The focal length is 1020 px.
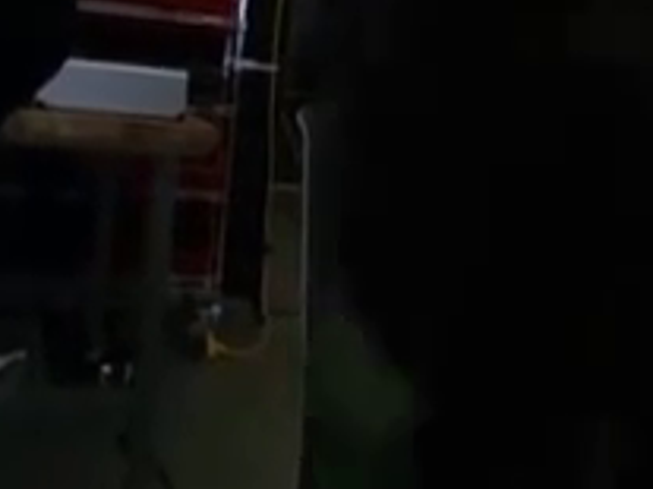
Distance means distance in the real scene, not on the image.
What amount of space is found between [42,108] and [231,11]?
1.705m

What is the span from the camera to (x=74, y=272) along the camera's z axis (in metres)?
3.336

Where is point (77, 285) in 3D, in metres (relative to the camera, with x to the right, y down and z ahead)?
(-0.716, 0.116, 3.326)

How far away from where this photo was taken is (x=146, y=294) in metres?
2.401

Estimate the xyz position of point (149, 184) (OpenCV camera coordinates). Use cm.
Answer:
(-35.6, -13.0, 230.2)

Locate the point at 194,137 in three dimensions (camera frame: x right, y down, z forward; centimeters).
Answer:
(-26.7, -23.1, 228.6)

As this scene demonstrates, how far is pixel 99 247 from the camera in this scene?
331.8 centimetres

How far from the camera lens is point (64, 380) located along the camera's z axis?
284.3cm

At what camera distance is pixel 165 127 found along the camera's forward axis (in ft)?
7.435

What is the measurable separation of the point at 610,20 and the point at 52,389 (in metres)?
2.752

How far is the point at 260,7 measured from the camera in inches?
156.07

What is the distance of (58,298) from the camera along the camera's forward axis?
10.742 feet

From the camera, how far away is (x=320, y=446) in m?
1.127

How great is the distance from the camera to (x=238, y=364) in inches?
154.06
